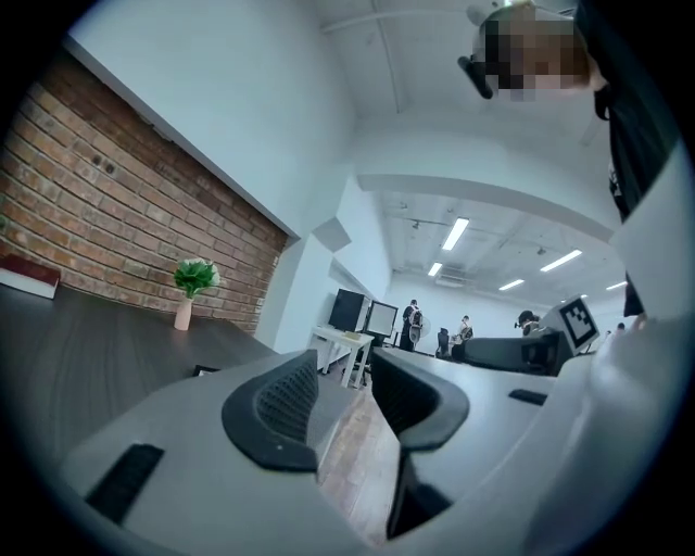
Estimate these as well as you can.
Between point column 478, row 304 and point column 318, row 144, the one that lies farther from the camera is point column 478, row 304.
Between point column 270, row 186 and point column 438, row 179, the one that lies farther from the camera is point column 438, row 179.
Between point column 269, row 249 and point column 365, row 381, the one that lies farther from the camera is point column 365, row 381.
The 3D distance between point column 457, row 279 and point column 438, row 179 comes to 154.3 inches.
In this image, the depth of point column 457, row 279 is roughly 159.0 inches.
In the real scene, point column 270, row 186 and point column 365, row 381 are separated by 102.7 inches, point to point.
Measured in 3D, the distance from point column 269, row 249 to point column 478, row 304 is 204.2 inches.
